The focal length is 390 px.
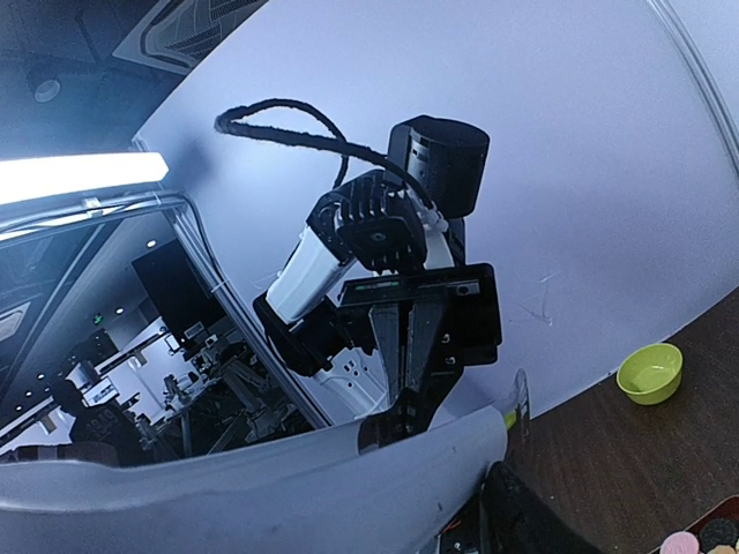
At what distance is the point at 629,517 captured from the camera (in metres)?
0.347

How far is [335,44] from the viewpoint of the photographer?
0.610 m

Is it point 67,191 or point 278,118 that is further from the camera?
point 278,118

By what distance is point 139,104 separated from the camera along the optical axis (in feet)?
7.149

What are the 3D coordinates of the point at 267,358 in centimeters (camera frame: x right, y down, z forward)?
(-22.4, 17.5, 78.2)

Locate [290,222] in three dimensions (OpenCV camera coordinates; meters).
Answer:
(-0.156, -0.096, 0.709)

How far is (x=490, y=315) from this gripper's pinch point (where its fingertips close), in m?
0.162

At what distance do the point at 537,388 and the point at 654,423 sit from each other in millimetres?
276

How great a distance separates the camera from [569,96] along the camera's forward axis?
562 mm

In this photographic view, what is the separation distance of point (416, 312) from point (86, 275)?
4682 mm

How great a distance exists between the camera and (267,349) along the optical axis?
78.0cm

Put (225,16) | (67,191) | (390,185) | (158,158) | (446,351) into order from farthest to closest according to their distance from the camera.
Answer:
(225,16) > (158,158) > (67,191) > (446,351) > (390,185)

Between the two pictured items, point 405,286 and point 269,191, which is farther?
point 269,191

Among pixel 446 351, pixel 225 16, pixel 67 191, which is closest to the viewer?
pixel 446 351

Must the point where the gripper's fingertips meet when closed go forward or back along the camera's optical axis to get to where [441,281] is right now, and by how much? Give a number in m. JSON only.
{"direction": "forward", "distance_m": 0.139}

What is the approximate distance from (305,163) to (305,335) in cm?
32.6

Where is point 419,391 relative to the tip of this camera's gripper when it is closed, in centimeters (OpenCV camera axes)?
(2.1, 0.5, 10.0)

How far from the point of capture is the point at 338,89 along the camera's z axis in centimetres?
63.3

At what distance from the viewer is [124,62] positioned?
5.704 feet

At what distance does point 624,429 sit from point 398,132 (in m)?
0.540

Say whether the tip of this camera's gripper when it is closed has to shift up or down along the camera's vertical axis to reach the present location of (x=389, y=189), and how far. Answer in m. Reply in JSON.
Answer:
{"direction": "up", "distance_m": 0.093}

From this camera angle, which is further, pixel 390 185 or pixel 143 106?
pixel 143 106

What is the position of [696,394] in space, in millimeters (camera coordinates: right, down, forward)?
(478, 179, 426)

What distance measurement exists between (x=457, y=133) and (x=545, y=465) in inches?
20.86

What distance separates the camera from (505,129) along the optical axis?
0.601 metres

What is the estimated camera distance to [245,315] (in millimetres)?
778

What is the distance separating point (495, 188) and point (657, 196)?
31.0cm
